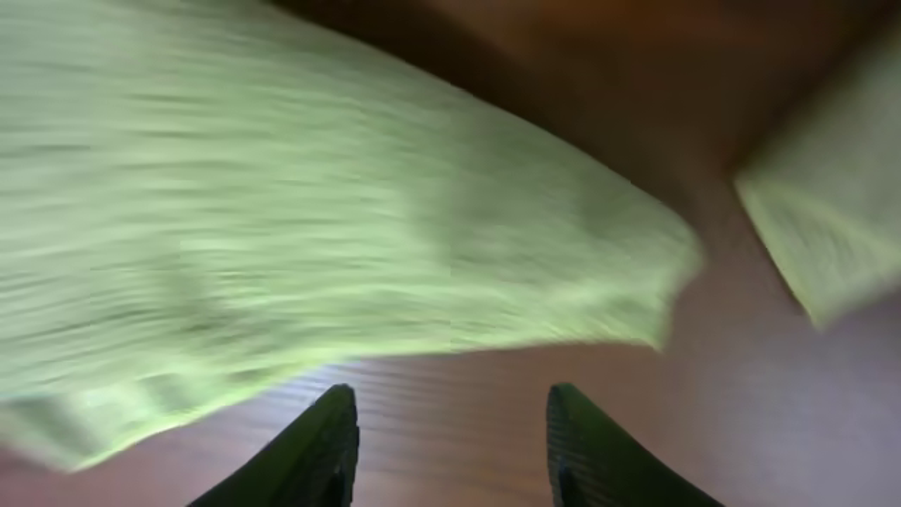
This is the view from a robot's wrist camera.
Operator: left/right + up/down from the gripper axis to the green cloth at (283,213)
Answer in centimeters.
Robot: 5.2 left; 2.2 up
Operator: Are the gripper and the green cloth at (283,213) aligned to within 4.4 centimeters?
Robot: Nope.
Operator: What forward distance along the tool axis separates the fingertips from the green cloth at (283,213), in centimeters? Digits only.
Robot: 6.4
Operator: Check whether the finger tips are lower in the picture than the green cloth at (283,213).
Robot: Yep.
